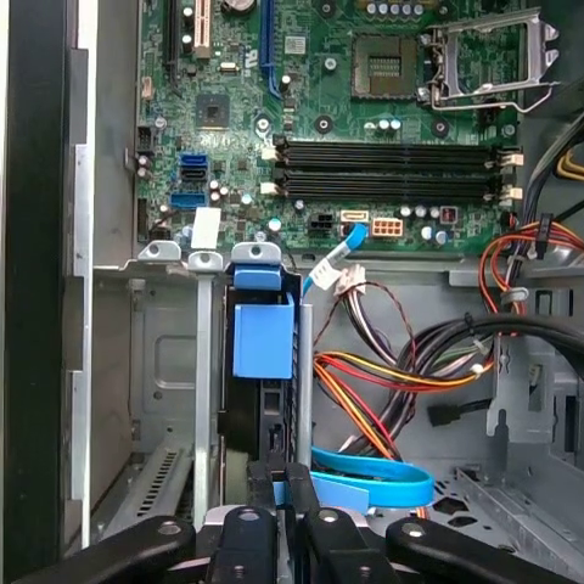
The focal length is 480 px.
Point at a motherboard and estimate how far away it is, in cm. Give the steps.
Location: (286, 118)
Edges: (139, 125), (516, 127)
Size in the image = √((516 - 139)² + (127 - 125)²) = 377 px
True size ≈ 24.1 cm
Distance = focal length × true size / size in the image = 480 × 24.1 / 377 = 30.7 cm
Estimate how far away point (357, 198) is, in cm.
30.3
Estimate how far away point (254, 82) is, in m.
0.308
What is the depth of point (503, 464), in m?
0.323
